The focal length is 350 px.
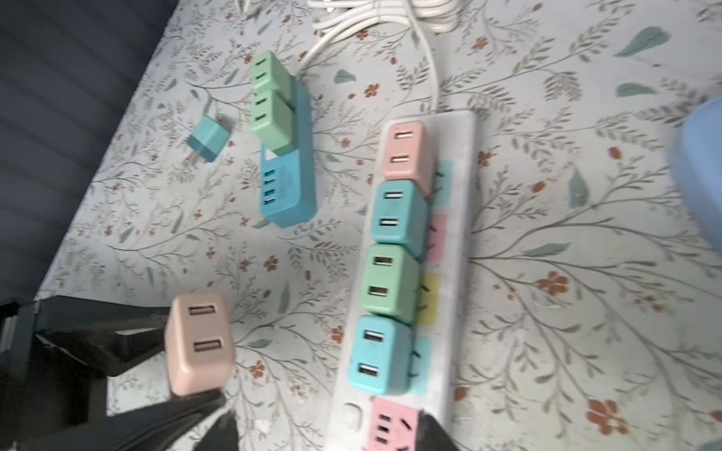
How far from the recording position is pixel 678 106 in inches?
10.22

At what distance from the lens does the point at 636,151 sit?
260 millimetres

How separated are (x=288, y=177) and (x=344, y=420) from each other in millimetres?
207

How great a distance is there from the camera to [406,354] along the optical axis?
0.737 feet

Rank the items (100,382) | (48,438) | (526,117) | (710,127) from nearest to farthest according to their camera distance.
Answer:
(48,438), (100,382), (710,127), (526,117)

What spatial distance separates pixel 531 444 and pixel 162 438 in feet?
0.70

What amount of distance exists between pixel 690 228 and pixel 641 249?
0.087 ft

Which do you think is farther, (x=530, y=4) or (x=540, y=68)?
(x=530, y=4)

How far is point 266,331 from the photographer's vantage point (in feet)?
1.08

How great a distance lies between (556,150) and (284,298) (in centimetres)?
25.5

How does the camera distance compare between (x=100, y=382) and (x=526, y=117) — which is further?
(x=526, y=117)

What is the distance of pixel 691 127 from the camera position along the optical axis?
8.87 inches

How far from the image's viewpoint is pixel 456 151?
0.28 metres

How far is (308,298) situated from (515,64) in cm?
26.5

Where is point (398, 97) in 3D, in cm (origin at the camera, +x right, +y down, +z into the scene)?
(3.5, -12.0, 36.1)

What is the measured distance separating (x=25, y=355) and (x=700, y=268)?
1.179 feet

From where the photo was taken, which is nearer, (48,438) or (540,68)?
(48,438)

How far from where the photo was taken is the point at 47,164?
1.792 feet

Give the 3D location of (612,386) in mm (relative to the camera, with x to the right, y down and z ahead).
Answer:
(145, 89, 220)

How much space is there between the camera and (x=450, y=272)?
9.81 inches

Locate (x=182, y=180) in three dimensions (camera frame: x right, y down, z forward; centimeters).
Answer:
(-24.9, -5.8, 46.6)

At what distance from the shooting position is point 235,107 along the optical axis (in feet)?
1.54

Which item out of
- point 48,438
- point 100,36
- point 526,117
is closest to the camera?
point 48,438
